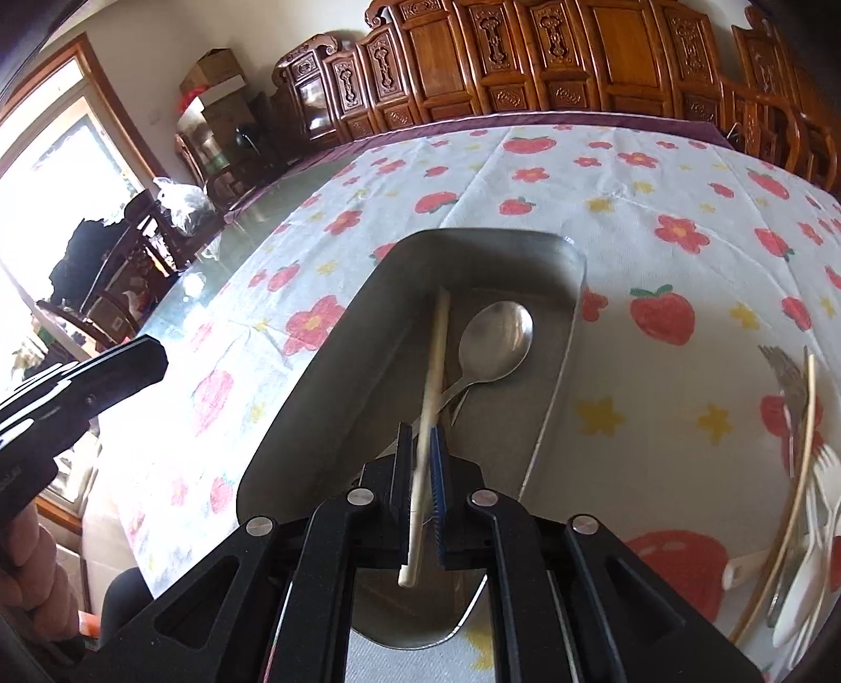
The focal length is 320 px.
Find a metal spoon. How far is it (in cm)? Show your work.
Position in the image: (494, 344)
Edge pixels: (459, 349), (516, 369)
Span in the image = sqrt((516 - 459)^2 + (369 - 349)^2) = 60 px
True span: about 3.5 cm
Depth = focal length * true span / span in the image = 320 * 3.5 / 60 = 18.7 cm
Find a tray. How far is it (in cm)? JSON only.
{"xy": [360, 385], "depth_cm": 20.1}
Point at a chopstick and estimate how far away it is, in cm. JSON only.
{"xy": [407, 579], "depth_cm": 12.8}
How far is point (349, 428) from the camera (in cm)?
19.6
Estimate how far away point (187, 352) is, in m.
0.356
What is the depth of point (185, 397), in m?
0.296
